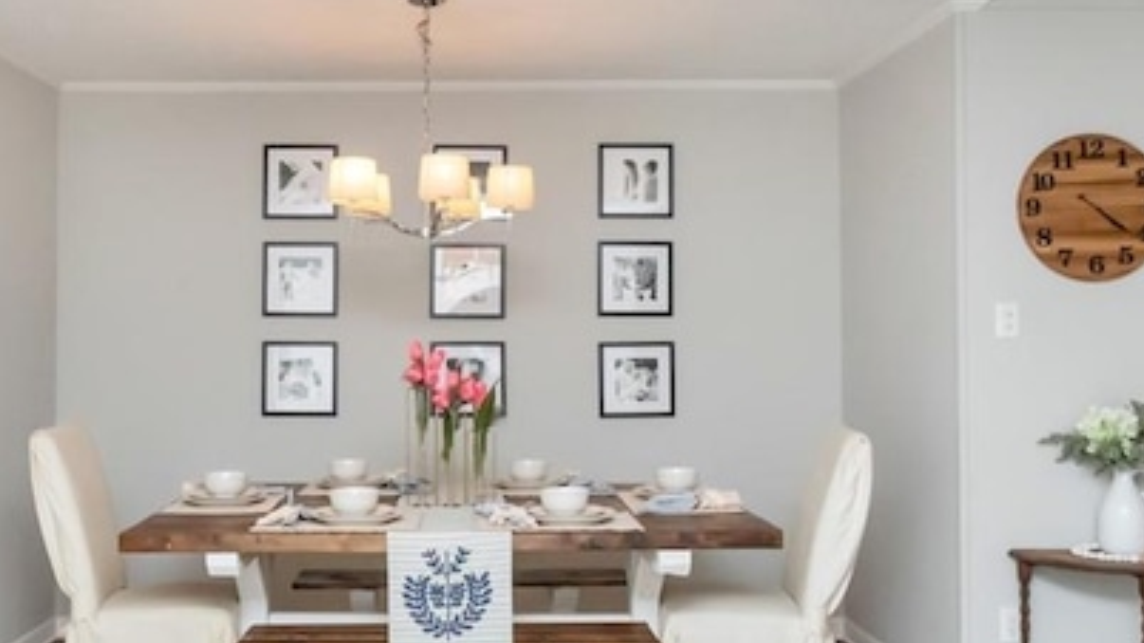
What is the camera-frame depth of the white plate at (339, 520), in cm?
298.2
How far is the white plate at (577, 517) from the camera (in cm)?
294.5
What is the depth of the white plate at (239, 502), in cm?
329.7
